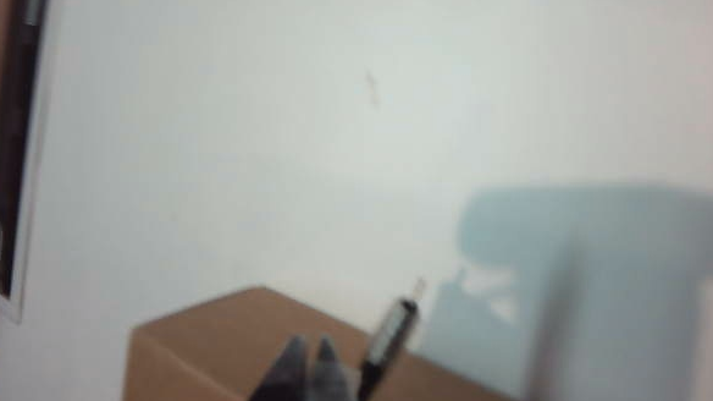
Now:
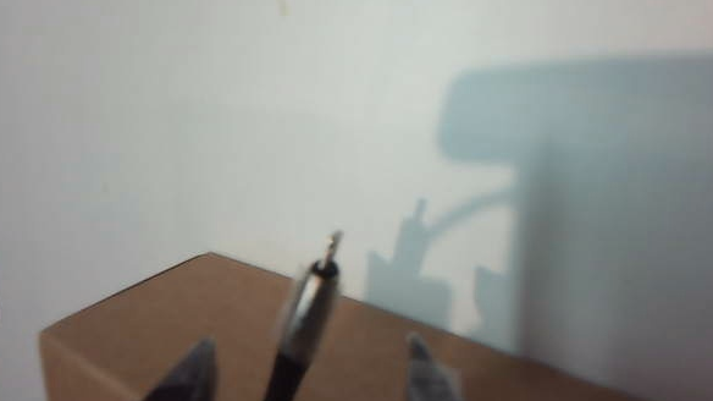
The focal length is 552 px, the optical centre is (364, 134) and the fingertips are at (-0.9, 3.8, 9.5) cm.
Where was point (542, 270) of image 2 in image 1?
[555, 339]
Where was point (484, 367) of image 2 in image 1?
out of view
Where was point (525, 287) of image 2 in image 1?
[539, 351]
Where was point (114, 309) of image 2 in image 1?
[193, 320]
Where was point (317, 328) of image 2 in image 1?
[398, 347]
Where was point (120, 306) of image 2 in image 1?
[197, 318]
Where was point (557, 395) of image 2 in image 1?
out of view
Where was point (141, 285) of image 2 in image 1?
[211, 304]
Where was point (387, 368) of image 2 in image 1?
[422, 397]
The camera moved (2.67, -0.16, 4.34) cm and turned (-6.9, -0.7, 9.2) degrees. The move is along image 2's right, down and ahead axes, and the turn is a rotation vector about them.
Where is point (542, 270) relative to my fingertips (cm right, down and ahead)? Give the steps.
Same point in image 1: (555, 339)
Lens distortion: small
With the camera's turn undone = (555, 339) rotated by (6.9, 0.7, -9.2) degrees = (580, 235)
Parallax in x = 580 - 542 = 38 px
Pixels from centre = 580 - 364 = 216 px
Depth = (focal length * move right - pixels from centre * move ahead) / parallax = (552 * 2.67 - 216 * 4.34) / 38 = (1473.84 - 937.44) / 38 = 536.4 / 38 = 14.1 cm
Right of the camera = (x - centre x) * depth / focal length = (542 - 364) * 14.1 / 552 = 4.5 cm
Down from the camera = (y - centre y) * depth / focal length = (270 - 134) * 14.1 / 552 = 3.5 cm
Offset = (right, down, depth) - fingertips = (4.5, 3.5, 14.1) - (-0.9, 3.8, 9.5) = (5.4, -0.3, 4.6) cm
If I closed now, would that point be between the fingertips? no
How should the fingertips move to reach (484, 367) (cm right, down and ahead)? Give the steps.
Same point in image 1: out of view, so can't triangulate
Depth ≈ 14.7 cm
Right of the camera = (x - centre x) * depth / focal length = (484 - 364) * 14.7 / 552 = 3.2 cm
Down from the camera = (y - centre y) * depth / focal length = (367 - 134) * 14.7 / 552 = 6.2 cm
Offset = (right, down, depth) - fingertips = (3.2, 6.2, 14.7) - (-0.9, 3.8, 9.5) = (4.1, 2.4, 5.2) cm
If I closed now, would that point be between the fingertips? no
